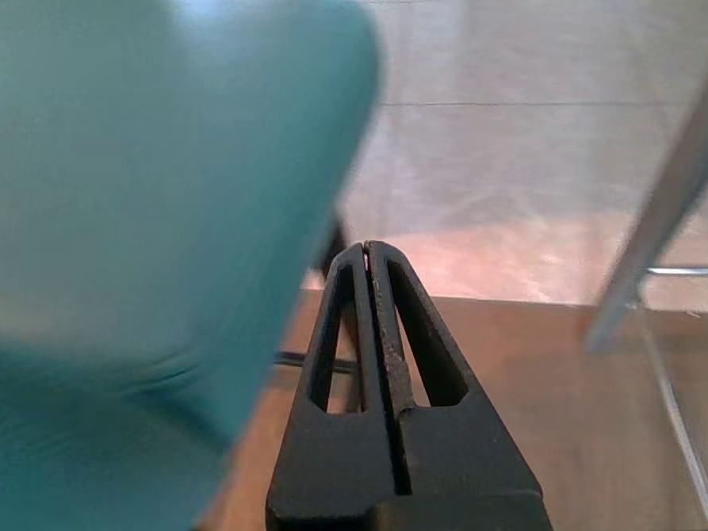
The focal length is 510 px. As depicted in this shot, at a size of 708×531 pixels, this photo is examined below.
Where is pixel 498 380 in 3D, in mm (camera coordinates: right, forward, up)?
(224, 806, -180)

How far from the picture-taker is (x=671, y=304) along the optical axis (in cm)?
87.0

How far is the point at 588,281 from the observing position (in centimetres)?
91.2

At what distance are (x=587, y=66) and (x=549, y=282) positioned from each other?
74.9 centimetres

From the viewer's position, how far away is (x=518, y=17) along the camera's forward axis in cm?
155.3

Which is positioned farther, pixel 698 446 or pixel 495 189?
pixel 495 189

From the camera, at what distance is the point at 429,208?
106.2 cm

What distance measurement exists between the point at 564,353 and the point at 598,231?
289 millimetres

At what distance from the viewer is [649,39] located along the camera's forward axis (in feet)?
4.62

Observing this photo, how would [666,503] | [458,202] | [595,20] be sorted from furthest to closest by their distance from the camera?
1. [595,20]
2. [458,202]
3. [666,503]

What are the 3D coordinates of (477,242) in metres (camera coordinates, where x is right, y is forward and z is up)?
(0.235, 0.993, 0.045)

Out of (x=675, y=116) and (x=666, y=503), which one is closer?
(x=666, y=503)

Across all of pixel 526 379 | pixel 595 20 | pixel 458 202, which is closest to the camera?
pixel 526 379

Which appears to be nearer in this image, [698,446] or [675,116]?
[698,446]

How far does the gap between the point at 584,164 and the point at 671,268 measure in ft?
1.37

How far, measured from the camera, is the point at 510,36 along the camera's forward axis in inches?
58.42

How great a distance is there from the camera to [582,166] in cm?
110.9

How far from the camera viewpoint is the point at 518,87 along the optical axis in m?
1.31

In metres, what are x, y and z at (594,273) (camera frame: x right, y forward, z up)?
(0.425, 0.925, -0.014)

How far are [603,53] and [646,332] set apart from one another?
0.89 metres

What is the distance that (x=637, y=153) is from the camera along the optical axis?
112.4 cm

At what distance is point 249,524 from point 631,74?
1.34 metres
